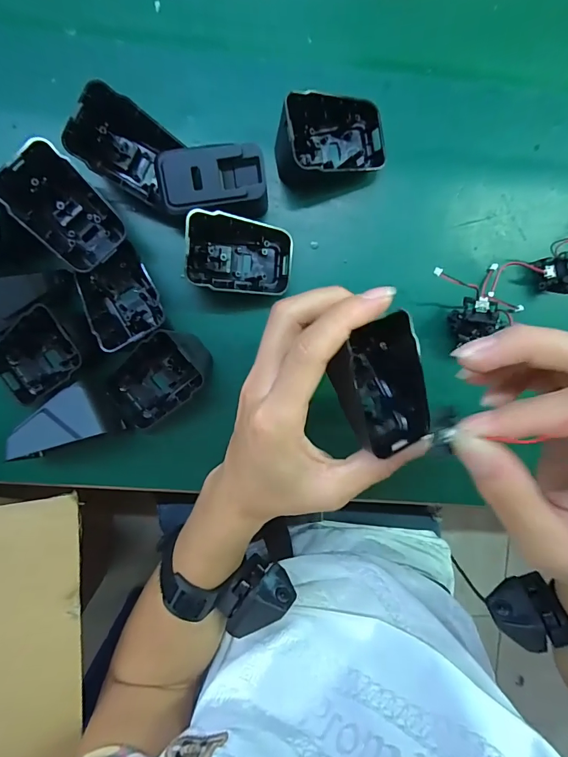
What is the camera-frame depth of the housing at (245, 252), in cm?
26.0
